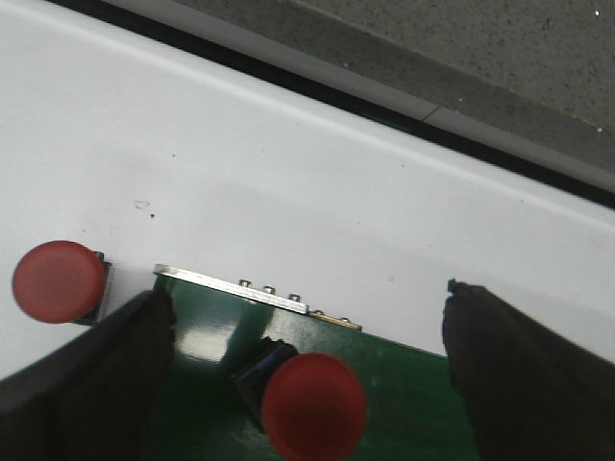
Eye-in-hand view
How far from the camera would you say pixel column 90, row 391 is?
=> 7.7cm
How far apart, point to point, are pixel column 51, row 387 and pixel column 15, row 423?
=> 0.9cm
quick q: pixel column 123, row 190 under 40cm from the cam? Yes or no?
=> yes
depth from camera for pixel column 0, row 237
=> 28.0cm
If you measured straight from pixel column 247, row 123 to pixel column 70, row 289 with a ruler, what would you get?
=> 17.0cm
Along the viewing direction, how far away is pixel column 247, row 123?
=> 34.0cm
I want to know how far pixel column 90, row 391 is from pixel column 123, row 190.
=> 24.6cm
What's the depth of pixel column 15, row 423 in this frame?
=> 6.1cm
